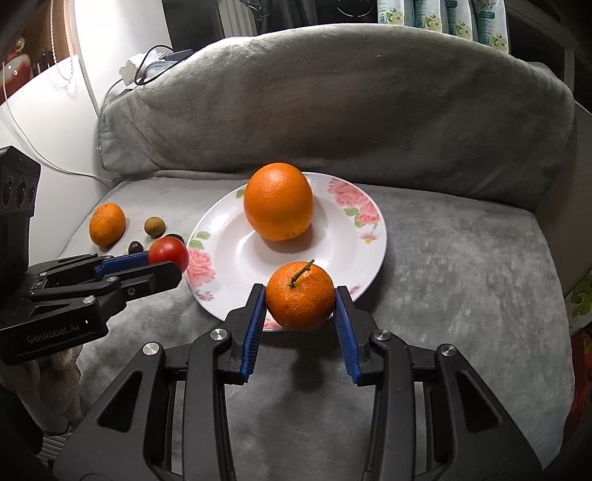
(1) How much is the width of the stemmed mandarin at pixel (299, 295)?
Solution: About 3.5 centimetres
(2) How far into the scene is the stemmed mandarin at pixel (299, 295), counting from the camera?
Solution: About 10.4 centimetres
